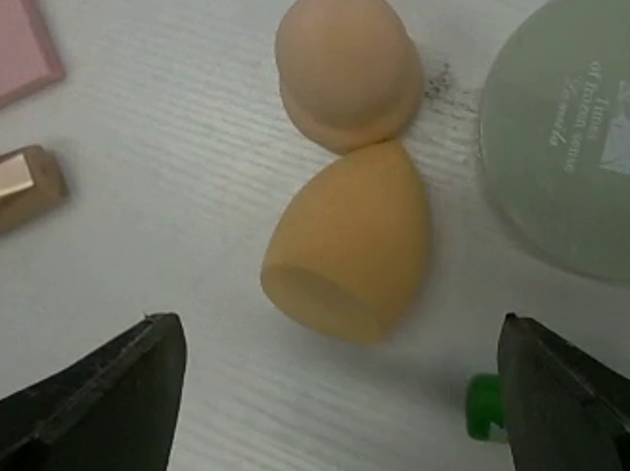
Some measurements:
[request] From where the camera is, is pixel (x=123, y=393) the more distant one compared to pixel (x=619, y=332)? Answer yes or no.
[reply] no
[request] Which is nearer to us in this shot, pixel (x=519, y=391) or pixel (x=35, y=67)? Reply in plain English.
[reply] Pixel (x=519, y=391).
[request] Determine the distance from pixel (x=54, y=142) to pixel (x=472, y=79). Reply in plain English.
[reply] Approximately 0.127 metres.
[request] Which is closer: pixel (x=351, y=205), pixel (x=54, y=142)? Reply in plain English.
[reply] Pixel (x=351, y=205) is closer.
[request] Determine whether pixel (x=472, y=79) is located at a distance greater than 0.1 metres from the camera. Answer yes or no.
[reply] yes
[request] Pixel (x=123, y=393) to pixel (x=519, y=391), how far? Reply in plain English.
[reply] Straight line: 0.067 metres.
